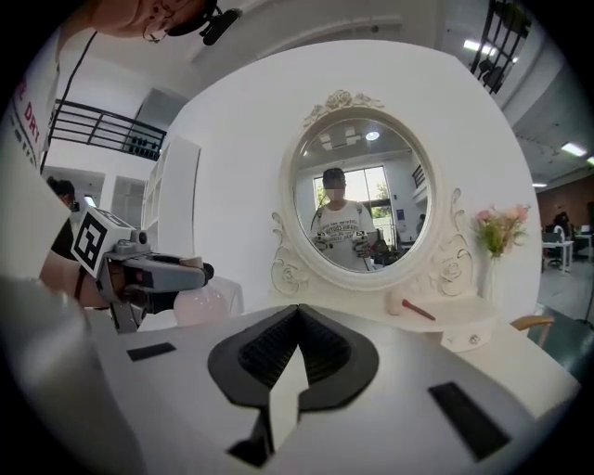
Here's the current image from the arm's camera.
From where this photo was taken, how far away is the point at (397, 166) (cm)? 37.6 cm, roughly.
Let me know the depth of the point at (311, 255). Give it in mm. Approximately 447 mm.
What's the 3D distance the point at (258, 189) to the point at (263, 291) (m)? My estimate is 0.451 m.
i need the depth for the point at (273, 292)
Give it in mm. It's roughly 522 mm from the lens.
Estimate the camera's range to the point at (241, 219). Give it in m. It's roughly 0.643 m from the lens.
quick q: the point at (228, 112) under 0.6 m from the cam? no
